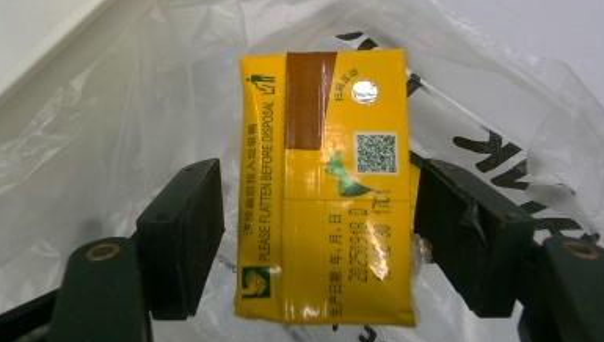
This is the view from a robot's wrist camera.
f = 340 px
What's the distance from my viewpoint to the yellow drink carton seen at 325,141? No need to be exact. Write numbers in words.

eight centimetres

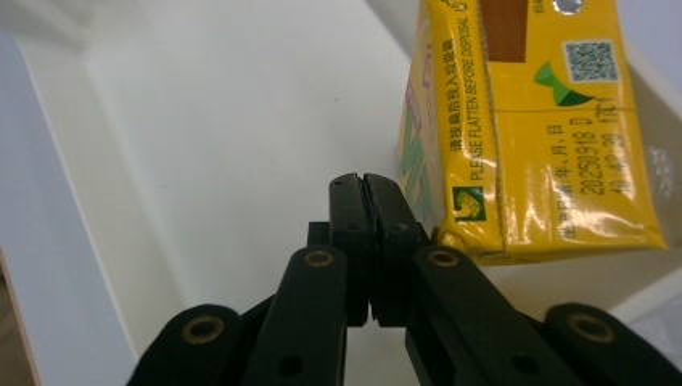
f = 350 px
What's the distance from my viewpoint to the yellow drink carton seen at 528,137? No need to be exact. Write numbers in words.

nine centimetres

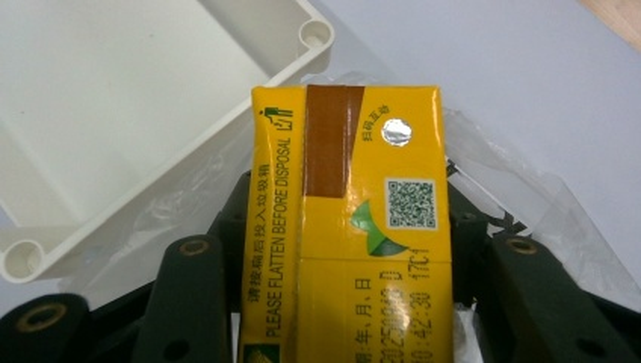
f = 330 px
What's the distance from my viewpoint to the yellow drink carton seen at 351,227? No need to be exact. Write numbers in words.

seven centimetres

